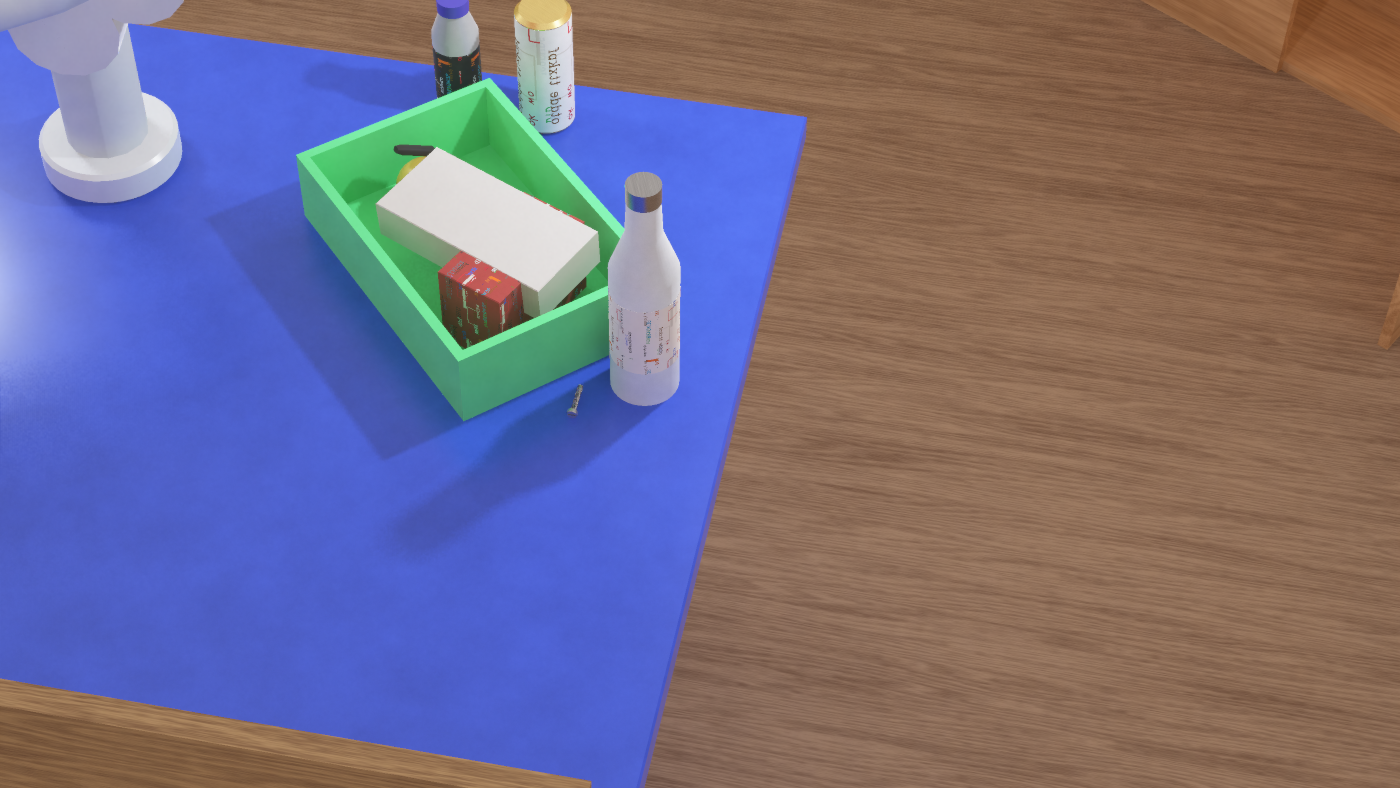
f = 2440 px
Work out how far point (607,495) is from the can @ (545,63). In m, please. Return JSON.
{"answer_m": 0.46}
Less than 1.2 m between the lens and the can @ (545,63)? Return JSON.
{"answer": false}
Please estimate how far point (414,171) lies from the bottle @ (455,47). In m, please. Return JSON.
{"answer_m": 0.17}
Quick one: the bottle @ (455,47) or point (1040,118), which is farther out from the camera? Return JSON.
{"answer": "point (1040,118)"}
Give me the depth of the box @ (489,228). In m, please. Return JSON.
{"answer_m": 2.12}
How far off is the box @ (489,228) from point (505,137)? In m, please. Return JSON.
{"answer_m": 0.18}
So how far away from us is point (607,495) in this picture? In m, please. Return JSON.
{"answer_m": 2.03}
